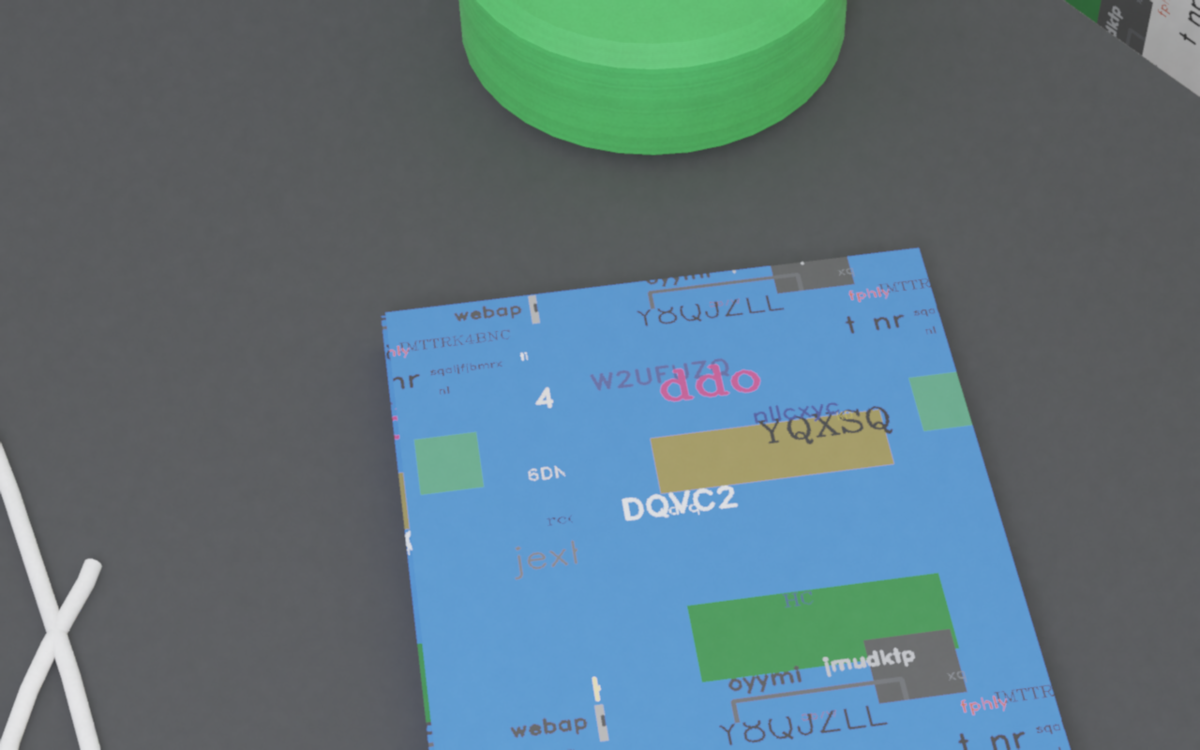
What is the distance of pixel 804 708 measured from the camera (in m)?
0.461

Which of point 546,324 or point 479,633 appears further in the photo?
point 546,324

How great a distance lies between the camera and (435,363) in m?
0.517

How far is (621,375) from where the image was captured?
1.684 ft

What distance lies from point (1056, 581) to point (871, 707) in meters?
0.055

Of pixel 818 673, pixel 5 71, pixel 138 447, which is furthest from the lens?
pixel 5 71

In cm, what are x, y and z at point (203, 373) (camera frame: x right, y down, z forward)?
(-8.6, 0.0, 53.0)

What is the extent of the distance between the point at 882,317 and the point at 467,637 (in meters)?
0.118

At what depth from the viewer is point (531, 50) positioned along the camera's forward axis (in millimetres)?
551

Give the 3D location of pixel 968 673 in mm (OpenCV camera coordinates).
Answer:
(70, 57, 465)

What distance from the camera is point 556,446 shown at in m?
0.502

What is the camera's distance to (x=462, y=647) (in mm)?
471

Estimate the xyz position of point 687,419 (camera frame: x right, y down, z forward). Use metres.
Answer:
(0.018, 0.009, 0.505)

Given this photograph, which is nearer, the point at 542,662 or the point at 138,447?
the point at 542,662

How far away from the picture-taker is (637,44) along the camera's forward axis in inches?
21.35

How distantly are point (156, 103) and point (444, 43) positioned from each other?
0.233ft

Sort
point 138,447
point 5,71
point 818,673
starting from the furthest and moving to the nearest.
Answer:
1. point 5,71
2. point 138,447
3. point 818,673

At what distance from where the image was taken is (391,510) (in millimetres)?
506

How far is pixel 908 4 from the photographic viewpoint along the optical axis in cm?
59.9

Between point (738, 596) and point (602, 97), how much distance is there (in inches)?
5.21

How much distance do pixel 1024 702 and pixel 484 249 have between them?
0.546ft

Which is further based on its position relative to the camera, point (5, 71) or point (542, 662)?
point (5, 71)

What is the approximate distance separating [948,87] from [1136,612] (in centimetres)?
15.2
